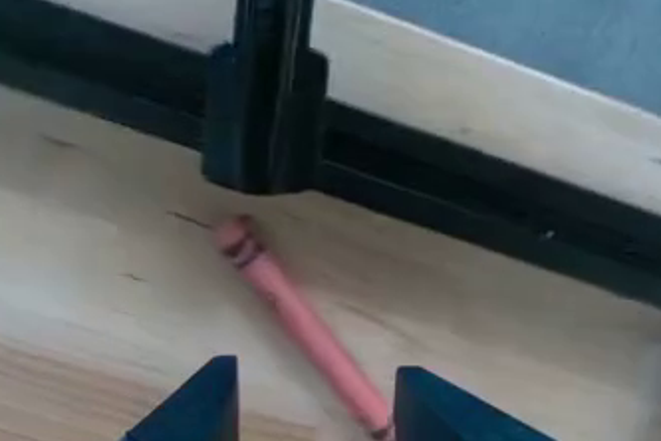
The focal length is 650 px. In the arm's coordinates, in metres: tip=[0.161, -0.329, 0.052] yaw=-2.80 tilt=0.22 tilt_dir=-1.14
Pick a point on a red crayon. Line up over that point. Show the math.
Red crayon: at (241, 245)
Where the gripper would land: (317, 317)
Offset right in the image ≈ -0.019 m
Offset up in the image ≈ 0.018 m
Image right, in the arm's axes = (cos(yaw), sin(yaw)) = (cos(-2.80), sin(-2.80)) = (-0.942, -0.335)
Image up, in the arm's axes = (-sin(yaw), cos(yaw)) = (0.335, -0.942)
Move = offset right × image right + offset up × image up = -0.019 × (-0.942, -0.335) + 0.018 × (0.335, -0.942) = (0.024, -0.011) m
Target = tip + move = (0.161, -0.329) + (0.024, -0.011) = (0.185, -0.340) m
Distance to move = √(0.024² + (-0.011)²) = 0.026 m
Already lined up (within 0.02 m)? 0.026 ≥ 0.02, so no
